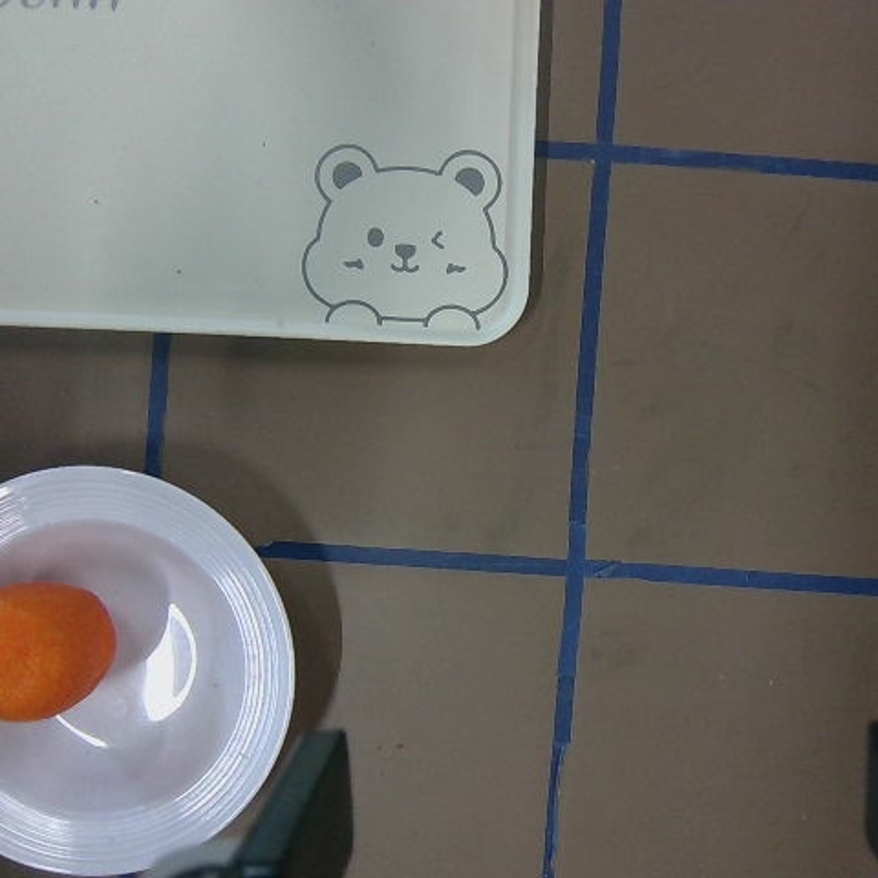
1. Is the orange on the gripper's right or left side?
left
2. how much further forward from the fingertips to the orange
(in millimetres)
259 mm
